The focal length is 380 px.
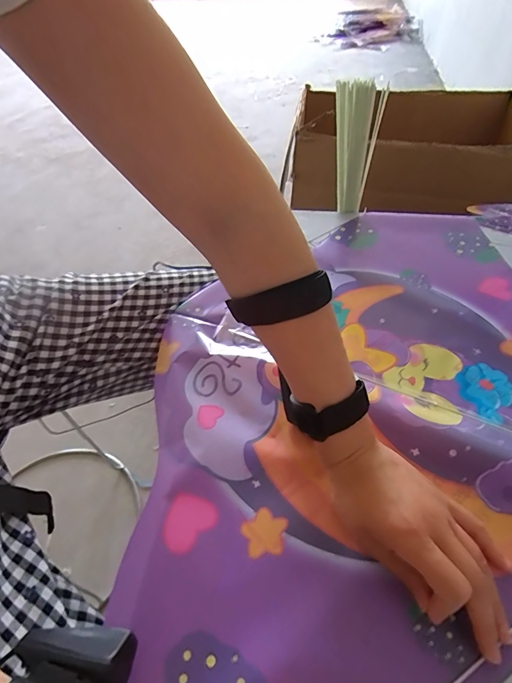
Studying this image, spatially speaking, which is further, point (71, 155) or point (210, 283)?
point (71, 155)

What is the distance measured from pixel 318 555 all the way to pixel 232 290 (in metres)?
0.217

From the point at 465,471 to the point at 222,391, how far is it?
23.6 cm

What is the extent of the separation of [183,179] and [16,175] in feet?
6.744

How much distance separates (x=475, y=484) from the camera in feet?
1.071

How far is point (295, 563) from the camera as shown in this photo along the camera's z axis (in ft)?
0.982

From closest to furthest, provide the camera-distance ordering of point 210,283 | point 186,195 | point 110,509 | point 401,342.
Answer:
point 186,195, point 401,342, point 210,283, point 110,509

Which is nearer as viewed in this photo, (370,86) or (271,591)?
(271,591)

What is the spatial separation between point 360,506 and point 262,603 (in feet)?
0.338

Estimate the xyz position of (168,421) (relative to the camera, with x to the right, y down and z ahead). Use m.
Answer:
(-0.089, 0.082, 0.392)

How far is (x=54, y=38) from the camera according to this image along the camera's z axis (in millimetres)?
175

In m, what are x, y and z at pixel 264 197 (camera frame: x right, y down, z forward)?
(0.005, -0.088, 0.233)

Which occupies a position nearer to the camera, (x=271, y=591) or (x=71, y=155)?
(x=271, y=591)

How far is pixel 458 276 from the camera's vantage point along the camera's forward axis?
0.498 m

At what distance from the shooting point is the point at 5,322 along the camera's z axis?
401 millimetres

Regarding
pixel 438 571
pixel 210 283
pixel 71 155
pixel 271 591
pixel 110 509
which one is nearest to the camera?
pixel 438 571

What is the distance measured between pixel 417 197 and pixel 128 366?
2.530ft

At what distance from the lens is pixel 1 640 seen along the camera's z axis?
0.912 ft

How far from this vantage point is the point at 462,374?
405 mm

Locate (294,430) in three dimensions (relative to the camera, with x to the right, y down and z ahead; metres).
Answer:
(0.038, 0.087, 0.375)

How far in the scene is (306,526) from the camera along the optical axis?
31.7cm

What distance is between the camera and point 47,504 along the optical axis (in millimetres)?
384

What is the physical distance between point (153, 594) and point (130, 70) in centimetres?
33.8
